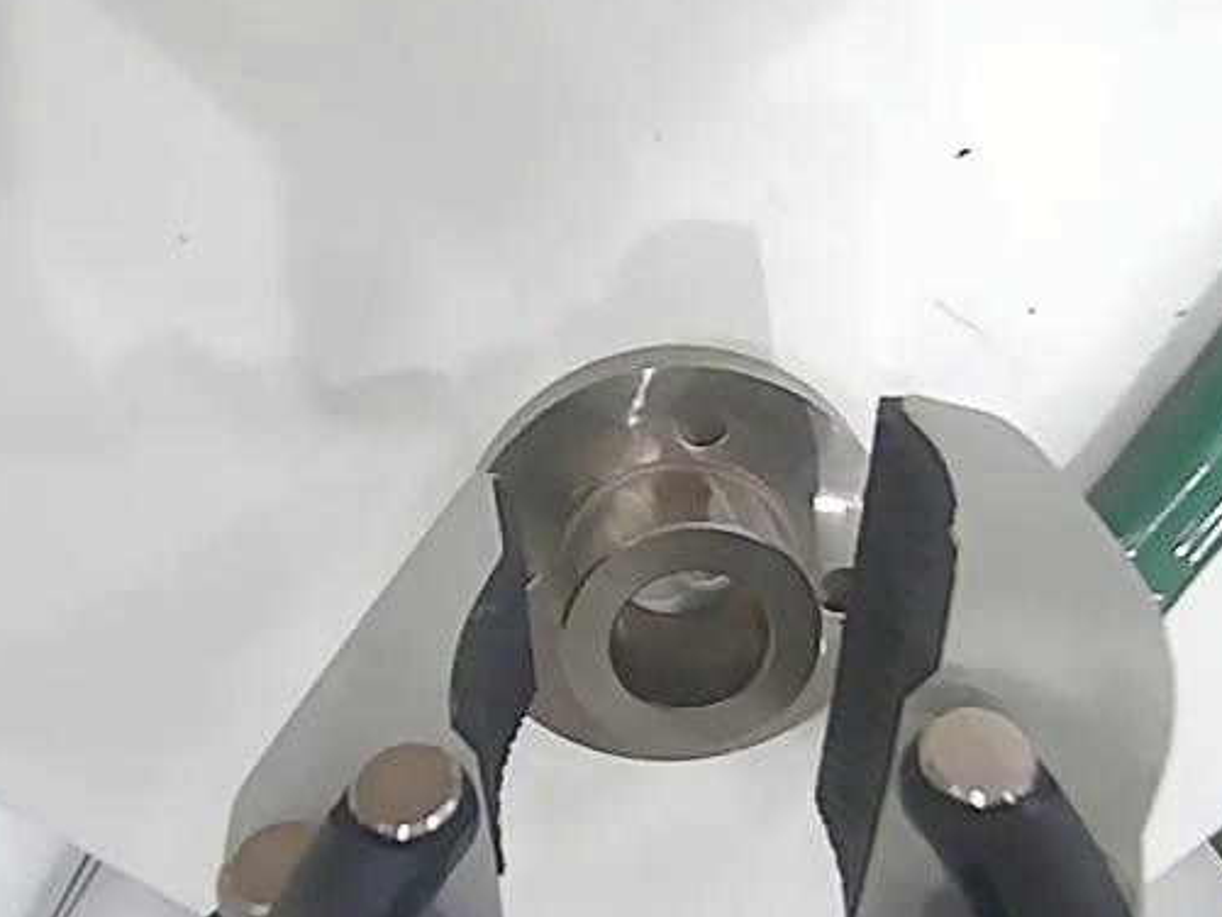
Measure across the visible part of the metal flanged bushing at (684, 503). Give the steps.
Actual span ≈ 4.3 cm
Edge pixels: (658, 353), (727, 749)
Span in the image = √((727 − 658)² + (749 − 353)²) = 402 px
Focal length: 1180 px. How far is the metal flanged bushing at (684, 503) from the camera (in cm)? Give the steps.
Distance from the camera = focal length × actual span ÷ span in the image = 1180 × 4.3 ÷ 402 = 12.6 cm
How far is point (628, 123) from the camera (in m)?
0.14
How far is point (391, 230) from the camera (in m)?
0.14
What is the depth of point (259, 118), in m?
0.13
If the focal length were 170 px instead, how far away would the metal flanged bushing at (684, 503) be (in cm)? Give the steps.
Distance from the camera = focal length × actual span ÷ span in the image = 170 × 4.3 ÷ 402 = 1.8 cm
